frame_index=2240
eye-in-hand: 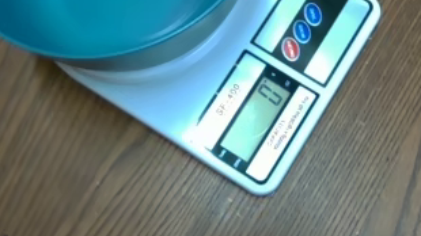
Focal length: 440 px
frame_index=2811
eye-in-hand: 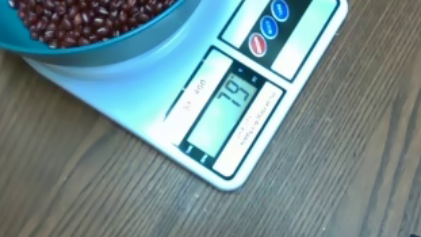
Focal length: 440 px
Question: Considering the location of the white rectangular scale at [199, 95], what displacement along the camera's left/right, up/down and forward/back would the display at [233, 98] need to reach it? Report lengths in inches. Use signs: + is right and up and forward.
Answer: (-0.8, 0.1, 0.0)

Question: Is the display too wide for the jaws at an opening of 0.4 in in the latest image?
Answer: yep

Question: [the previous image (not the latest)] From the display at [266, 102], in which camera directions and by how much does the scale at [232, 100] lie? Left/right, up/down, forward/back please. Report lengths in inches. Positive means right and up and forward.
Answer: (-0.8, 0.0, 0.0)

